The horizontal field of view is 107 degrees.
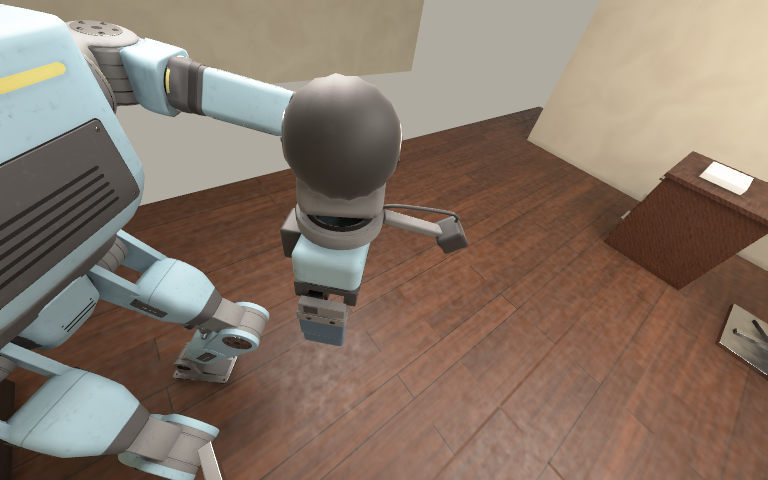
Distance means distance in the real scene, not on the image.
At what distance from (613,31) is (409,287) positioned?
9.752ft

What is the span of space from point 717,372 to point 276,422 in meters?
2.382

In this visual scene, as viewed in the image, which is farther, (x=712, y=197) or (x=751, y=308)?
(x=751, y=308)

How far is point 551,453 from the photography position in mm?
1230

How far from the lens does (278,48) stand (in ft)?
11.094

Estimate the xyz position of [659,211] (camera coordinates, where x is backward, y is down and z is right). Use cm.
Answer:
(-195.2, -19.6, 189.3)

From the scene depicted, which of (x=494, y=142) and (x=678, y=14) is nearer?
(x=678, y=14)

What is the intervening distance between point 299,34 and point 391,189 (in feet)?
8.318

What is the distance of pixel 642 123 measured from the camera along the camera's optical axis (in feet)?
8.531

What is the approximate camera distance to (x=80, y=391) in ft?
1.885

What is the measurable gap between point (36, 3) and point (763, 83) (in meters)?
5.450

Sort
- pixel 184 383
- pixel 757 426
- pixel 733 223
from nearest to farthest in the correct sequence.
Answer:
pixel 184 383, pixel 757 426, pixel 733 223

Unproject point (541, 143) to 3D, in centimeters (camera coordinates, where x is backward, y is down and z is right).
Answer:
(-335.4, -114.0, 186.0)

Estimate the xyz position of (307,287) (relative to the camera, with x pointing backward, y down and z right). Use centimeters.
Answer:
(-23.0, 3.9, -6.2)

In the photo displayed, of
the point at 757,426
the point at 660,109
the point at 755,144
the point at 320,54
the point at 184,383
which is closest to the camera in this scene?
the point at 184,383

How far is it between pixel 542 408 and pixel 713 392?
1.034 meters

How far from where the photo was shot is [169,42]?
2787 mm

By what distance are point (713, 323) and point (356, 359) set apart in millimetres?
2343

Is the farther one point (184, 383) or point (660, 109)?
point (660, 109)

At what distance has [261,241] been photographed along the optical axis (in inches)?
71.46

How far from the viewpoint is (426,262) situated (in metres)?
1.885

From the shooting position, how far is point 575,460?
48.20 inches

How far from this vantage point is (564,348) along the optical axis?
1587mm
